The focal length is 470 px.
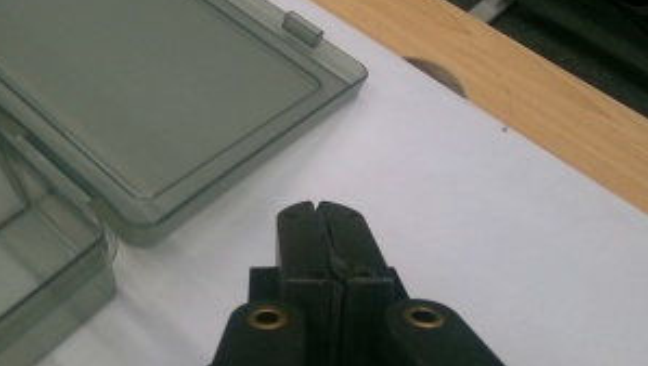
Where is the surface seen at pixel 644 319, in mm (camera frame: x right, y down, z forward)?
(124, 53, 193)

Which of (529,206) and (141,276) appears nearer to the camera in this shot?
(141,276)

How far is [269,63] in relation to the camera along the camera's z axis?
0.218 metres

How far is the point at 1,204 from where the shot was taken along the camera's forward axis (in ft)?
0.465

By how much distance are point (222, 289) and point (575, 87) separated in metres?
0.252

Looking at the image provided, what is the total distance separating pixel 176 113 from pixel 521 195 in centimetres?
15.1

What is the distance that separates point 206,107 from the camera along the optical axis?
0.198 meters

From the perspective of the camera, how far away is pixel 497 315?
17.8cm

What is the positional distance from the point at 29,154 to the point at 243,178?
8.1 centimetres

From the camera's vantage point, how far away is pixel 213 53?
21.7 cm

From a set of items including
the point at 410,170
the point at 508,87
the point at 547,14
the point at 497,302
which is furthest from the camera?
the point at 547,14

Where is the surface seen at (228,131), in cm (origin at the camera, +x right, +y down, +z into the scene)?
(-4.0, -2.1, 19.2)

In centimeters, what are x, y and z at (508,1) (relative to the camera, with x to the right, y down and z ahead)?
(55.6, -55.4, 154.0)

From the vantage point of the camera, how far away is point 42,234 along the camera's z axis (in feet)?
0.493

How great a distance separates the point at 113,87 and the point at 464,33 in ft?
0.706

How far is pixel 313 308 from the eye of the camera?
0.077 metres

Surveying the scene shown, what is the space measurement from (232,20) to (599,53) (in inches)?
63.49

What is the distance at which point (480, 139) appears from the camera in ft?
0.746

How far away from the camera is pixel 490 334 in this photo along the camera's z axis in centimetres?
17.2

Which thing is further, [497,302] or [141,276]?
[497,302]

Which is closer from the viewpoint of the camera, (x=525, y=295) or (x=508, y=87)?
(x=525, y=295)

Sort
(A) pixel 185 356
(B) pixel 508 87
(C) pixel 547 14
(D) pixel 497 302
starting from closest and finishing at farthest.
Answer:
(A) pixel 185 356
(D) pixel 497 302
(B) pixel 508 87
(C) pixel 547 14

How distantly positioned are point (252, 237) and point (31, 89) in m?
0.106
